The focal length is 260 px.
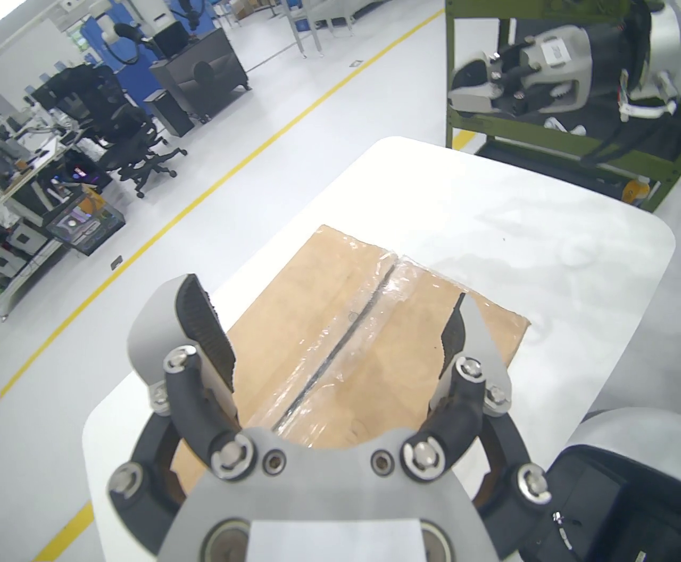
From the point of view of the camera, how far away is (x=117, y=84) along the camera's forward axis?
207.9 centimetres

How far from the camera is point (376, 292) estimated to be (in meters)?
0.247

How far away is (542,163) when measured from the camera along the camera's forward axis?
1001 mm

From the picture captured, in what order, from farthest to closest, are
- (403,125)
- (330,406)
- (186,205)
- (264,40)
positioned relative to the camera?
(264,40) → (186,205) → (403,125) → (330,406)

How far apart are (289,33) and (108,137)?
10.876 ft

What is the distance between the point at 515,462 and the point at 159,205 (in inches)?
109.61

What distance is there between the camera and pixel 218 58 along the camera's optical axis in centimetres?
268.2

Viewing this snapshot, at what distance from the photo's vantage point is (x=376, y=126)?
5.883ft

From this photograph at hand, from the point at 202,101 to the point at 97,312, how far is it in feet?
8.340

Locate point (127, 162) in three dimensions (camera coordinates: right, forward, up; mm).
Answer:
(-1945, 2320, 1161)

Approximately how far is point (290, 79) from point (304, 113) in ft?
3.321

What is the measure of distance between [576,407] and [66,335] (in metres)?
2.658

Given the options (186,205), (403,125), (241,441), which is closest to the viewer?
(241,441)

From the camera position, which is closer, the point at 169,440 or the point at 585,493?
the point at 169,440

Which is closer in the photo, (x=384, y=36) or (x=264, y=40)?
(x=384, y=36)

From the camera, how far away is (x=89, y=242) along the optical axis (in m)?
2.150

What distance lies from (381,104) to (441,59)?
72.9 cm

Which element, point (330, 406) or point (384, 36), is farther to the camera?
point (384, 36)

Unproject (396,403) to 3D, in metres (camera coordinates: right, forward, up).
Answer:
(0.051, 0.200, -0.095)

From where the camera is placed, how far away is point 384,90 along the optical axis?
2.021 m

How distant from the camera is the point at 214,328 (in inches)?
4.26

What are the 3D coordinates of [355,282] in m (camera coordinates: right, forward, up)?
(0.025, 0.263, 0.001)

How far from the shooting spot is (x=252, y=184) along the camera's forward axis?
1.902 m
